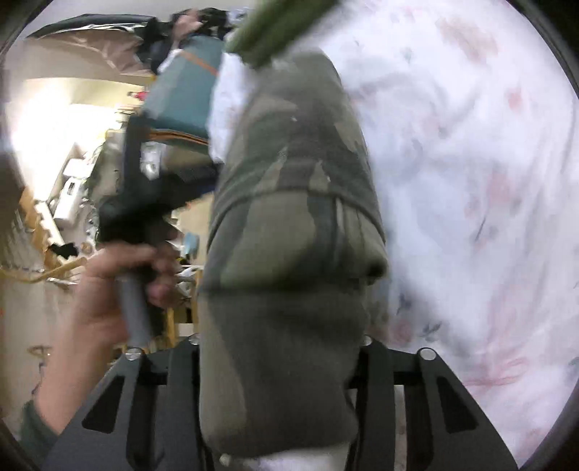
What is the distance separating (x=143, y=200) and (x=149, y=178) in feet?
0.081

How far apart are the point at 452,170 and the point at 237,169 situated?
125 mm

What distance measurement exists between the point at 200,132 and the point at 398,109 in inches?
18.73

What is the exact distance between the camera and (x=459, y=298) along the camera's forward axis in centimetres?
9.0

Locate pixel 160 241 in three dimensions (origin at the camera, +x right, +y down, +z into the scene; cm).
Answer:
(-10.2, 0.0, 16.9)

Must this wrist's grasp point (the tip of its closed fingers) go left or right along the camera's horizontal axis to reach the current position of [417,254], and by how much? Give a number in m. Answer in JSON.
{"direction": "right", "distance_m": 0.080}

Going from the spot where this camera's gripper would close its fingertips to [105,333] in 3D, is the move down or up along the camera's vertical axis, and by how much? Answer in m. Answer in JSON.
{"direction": "down", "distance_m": 0.045}

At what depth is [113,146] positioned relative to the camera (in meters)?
2.203

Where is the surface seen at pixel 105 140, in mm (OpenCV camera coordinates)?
(-2323, -1331, 2030)

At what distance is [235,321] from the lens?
2.62 inches

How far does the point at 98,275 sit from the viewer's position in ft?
0.431

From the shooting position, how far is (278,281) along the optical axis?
0.072 m

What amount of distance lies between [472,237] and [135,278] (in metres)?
0.246

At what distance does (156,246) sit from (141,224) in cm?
2.2

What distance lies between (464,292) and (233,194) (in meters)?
0.130

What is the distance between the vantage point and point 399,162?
131 millimetres

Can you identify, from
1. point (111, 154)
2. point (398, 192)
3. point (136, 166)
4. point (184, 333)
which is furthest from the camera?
point (111, 154)

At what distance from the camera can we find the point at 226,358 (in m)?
0.061

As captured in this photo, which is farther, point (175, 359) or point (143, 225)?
point (143, 225)

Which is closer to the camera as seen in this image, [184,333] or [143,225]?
[143,225]

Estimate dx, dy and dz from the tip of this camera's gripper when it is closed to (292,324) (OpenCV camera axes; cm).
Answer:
(0.2, -1.1, -6.3)

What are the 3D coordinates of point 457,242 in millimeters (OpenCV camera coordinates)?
(98, 1, 96)

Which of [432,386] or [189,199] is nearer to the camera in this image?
[432,386]

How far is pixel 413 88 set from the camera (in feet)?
0.388

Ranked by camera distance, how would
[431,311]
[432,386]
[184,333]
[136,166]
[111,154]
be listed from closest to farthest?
1. [432,386]
2. [431,311]
3. [136,166]
4. [184,333]
5. [111,154]

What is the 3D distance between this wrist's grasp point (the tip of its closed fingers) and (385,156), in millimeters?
123

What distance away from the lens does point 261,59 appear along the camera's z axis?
298 millimetres
